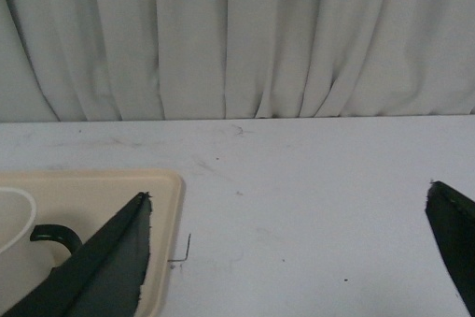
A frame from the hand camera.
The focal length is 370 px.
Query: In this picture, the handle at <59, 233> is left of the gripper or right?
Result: Pretty sure it's left.
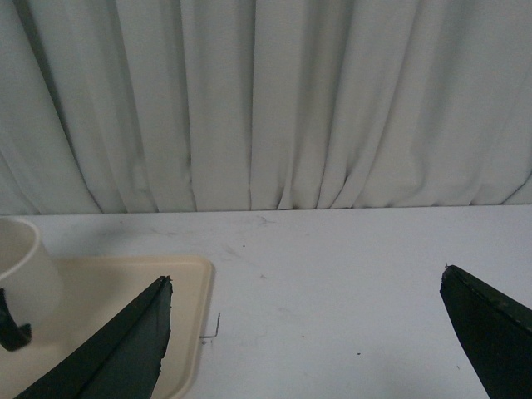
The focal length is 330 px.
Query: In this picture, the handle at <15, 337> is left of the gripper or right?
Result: Pretty sure it's left.
